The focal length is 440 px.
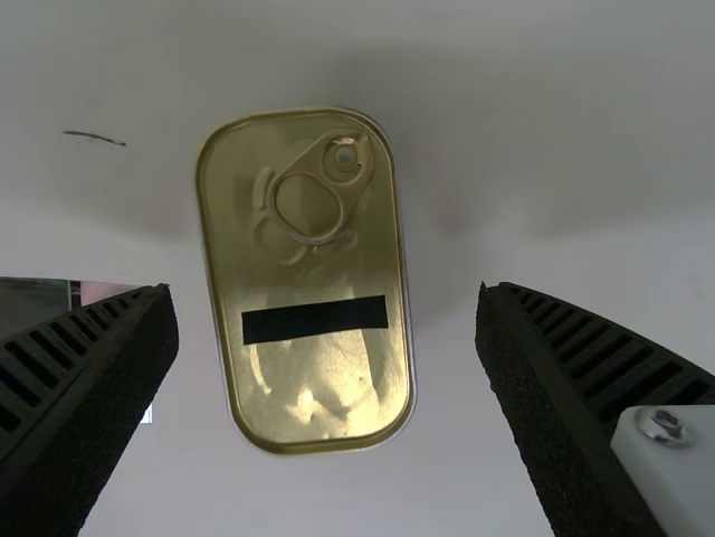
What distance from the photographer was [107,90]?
6.24 inches

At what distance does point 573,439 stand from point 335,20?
15.2 cm

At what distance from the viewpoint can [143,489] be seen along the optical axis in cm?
18.6

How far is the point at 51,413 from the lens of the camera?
69 millimetres

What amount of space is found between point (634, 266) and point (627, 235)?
0.53 inches

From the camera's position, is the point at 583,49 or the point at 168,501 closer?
the point at 583,49

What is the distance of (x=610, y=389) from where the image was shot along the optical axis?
73mm

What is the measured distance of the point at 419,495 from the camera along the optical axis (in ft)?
0.625

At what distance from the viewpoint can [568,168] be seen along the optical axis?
16.9 cm

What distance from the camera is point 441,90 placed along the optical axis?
162 millimetres

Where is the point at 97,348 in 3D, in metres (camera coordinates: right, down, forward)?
(-0.051, 0.016, 0.085)

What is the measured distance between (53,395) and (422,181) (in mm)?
133

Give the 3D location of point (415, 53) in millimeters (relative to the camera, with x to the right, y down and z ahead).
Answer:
(21, -79, 160)

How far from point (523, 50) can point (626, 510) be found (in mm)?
156

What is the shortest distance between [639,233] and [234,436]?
185mm

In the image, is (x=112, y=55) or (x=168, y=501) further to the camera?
(x=168, y=501)

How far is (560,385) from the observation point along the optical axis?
2.98 inches

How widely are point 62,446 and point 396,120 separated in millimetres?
141

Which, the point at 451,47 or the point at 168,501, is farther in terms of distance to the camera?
the point at 168,501

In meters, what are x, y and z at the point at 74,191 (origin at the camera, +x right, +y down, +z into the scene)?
(-0.107, -0.029, 0.164)

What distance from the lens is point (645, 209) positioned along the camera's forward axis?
173 millimetres
